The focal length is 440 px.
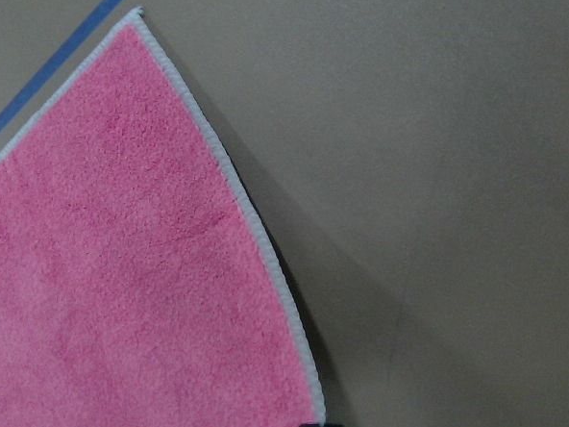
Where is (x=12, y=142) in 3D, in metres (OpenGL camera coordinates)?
(-0.168, 0.044, -0.273)

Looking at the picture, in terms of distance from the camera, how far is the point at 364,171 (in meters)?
0.192

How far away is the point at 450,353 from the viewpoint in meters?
0.177

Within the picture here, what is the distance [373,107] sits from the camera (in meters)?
0.192

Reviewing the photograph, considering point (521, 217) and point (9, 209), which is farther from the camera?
point (9, 209)

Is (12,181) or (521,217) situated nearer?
(521,217)

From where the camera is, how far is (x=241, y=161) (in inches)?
8.47

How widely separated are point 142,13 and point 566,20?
20.2cm

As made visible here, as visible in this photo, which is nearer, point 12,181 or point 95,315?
point 95,315

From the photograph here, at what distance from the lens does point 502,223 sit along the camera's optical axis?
0.171 meters

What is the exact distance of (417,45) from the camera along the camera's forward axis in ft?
0.609

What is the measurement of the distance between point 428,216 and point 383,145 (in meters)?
0.036

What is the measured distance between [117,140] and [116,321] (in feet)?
0.314

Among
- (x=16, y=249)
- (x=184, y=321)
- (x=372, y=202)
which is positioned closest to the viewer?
(x=372, y=202)

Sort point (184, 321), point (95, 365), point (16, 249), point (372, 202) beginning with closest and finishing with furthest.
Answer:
point (372, 202) < point (184, 321) < point (95, 365) < point (16, 249)

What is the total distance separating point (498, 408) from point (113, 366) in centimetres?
18.2

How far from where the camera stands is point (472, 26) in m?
0.178

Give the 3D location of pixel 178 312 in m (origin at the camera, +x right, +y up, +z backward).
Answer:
(-0.052, -0.048, -0.217)

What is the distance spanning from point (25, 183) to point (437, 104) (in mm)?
235

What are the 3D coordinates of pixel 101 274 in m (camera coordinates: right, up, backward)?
(-0.097, -0.032, -0.236)

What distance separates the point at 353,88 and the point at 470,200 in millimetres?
69

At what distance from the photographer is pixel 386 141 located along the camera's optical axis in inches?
7.45

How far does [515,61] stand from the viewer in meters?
0.171
